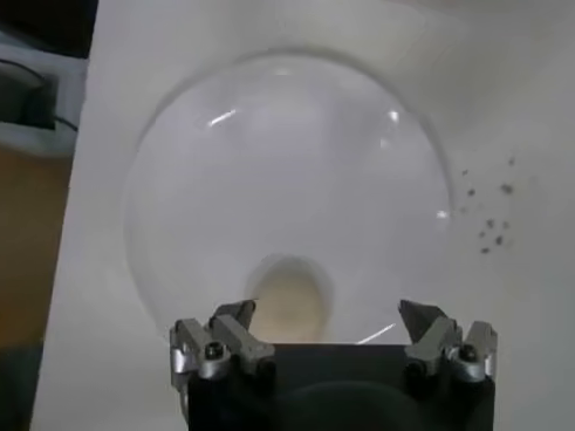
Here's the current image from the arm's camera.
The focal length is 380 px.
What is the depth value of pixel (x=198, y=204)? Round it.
Roughly 38 cm.

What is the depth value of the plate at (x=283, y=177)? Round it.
Roughly 38 cm.

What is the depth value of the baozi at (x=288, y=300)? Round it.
Roughly 38 cm.

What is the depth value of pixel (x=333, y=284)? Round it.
Roughly 39 cm.

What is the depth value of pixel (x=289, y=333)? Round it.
Roughly 38 cm.

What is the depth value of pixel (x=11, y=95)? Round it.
Roughly 90 cm.

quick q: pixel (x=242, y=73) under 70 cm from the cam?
yes

